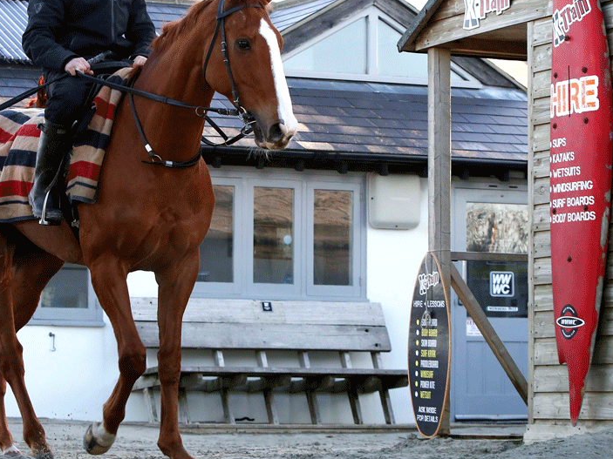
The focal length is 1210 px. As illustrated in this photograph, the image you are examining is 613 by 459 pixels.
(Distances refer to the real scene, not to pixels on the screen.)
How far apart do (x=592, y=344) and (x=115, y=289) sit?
12.3 feet

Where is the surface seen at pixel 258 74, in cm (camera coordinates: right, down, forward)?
(-23, -76, 592)

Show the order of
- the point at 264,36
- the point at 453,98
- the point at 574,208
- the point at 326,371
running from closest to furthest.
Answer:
the point at 264,36 < the point at 574,208 < the point at 326,371 < the point at 453,98

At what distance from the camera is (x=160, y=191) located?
628cm

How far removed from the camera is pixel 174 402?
6.64 metres

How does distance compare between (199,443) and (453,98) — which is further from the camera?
(453,98)

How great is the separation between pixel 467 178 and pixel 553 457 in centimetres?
836

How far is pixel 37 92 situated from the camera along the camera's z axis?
724 centimetres

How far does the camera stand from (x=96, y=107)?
657 cm

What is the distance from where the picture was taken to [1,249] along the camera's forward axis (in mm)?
7519

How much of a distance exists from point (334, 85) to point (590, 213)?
27.5 feet

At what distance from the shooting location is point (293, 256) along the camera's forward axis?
1503 centimetres

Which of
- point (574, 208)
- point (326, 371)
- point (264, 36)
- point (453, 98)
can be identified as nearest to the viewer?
point (264, 36)

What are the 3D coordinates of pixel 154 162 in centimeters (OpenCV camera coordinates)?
(-79, -35, 626)

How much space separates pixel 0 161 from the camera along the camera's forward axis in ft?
24.0

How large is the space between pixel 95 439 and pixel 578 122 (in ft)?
13.4

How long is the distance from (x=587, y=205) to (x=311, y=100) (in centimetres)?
767

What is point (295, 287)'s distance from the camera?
15035 mm

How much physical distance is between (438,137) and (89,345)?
18.1 ft

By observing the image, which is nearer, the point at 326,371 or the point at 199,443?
the point at 199,443

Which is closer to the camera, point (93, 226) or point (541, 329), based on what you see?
point (93, 226)

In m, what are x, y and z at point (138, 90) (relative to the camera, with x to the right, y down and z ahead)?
(-0.89, -0.74, 6.40)

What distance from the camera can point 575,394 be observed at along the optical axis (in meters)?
8.54
